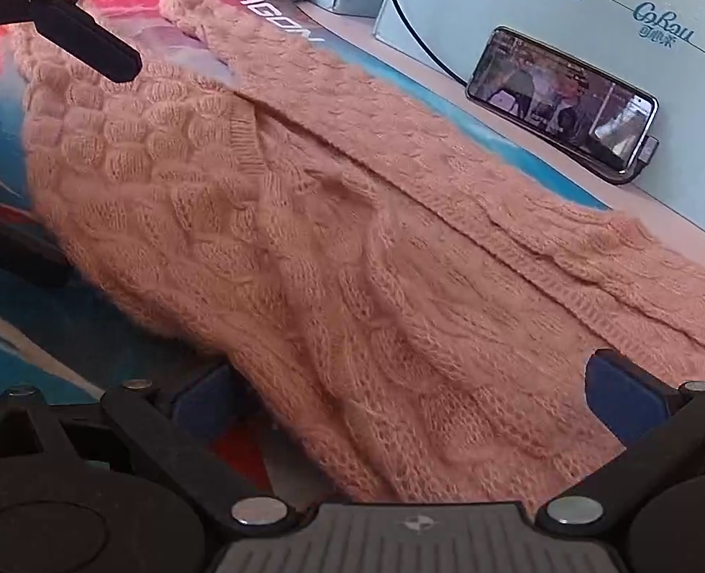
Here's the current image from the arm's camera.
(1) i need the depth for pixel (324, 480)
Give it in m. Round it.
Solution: 0.14 meters
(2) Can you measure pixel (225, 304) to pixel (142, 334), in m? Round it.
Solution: 0.03 meters
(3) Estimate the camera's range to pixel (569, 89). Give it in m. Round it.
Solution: 0.41 meters
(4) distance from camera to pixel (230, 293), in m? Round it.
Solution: 0.17 meters
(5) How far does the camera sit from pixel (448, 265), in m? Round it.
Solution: 0.21 meters
